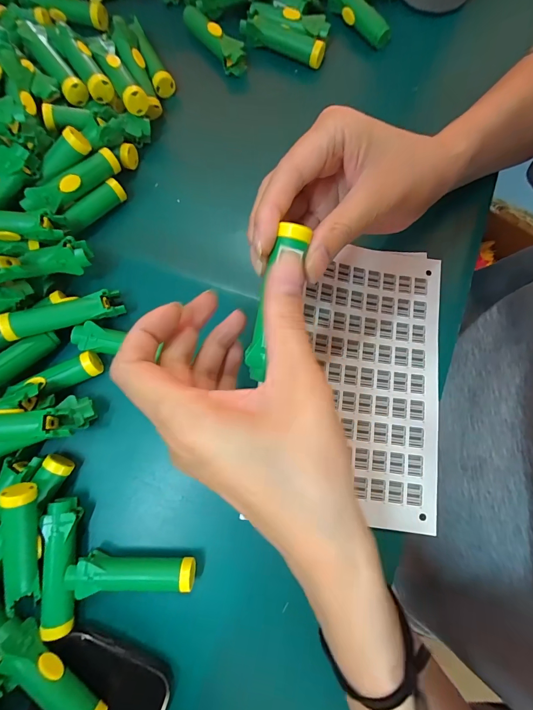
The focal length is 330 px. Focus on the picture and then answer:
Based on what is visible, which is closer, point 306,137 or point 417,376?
point 306,137

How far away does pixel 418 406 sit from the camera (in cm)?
24.9

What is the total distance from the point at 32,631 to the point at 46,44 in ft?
1.463

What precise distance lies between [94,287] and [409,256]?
263 millimetres

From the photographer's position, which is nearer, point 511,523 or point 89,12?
point 511,523

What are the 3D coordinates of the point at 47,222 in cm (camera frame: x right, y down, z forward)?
(-16.1, -9.8, 24.3)

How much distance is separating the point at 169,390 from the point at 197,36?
0.372 meters

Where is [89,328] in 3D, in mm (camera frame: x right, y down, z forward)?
(-132, -20, 246)

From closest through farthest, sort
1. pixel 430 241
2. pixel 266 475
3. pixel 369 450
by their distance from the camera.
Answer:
pixel 266 475 < pixel 369 450 < pixel 430 241

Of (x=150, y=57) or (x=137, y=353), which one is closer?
(x=137, y=353)

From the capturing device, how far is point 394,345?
259 mm

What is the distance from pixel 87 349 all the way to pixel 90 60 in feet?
0.821

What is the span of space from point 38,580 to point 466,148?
38.0 centimetres

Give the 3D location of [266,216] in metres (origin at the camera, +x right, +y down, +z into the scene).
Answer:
(0.000, -0.066, 0.158)

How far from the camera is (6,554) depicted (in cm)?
21.2

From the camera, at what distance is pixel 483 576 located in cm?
27.7

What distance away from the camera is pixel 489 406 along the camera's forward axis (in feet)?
0.897

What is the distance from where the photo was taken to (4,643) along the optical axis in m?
0.194

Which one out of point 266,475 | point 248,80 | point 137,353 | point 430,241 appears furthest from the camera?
point 248,80

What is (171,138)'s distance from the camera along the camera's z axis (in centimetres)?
33.1

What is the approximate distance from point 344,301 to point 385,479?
13.6cm

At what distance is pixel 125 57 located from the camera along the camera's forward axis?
28.6 cm

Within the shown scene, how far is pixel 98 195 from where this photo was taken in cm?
27.4
